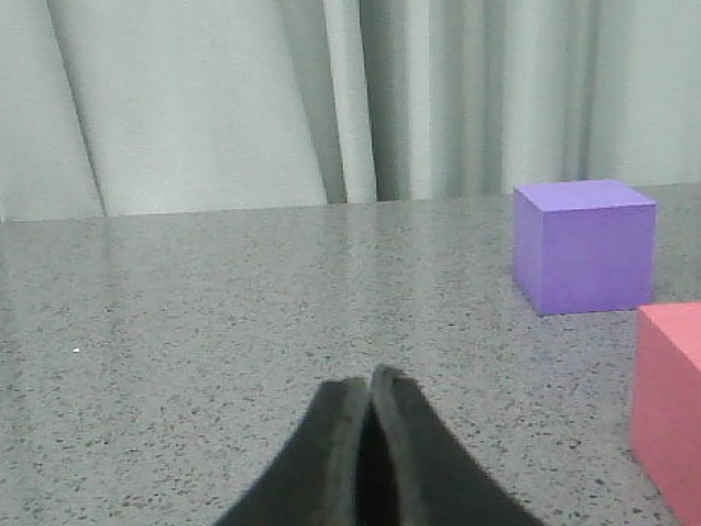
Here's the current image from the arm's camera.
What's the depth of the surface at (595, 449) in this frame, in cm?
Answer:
28.5 centimeters
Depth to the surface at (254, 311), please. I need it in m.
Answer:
0.438 meters
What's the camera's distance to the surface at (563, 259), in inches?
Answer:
15.6 inches
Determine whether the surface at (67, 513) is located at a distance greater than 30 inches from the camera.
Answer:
No
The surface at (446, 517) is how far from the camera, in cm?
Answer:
7.5 centimeters
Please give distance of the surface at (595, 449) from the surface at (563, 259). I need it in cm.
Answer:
13.4 centimeters
